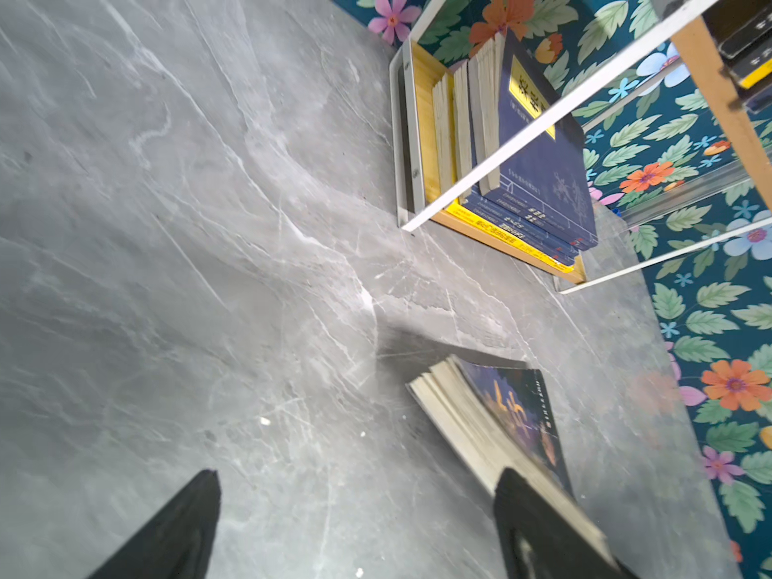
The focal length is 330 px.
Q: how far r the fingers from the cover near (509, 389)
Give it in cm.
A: 24.7 centimeters
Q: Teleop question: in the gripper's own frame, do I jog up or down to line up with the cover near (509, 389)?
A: down
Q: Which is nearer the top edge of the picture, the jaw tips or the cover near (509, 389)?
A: the cover near (509, 389)
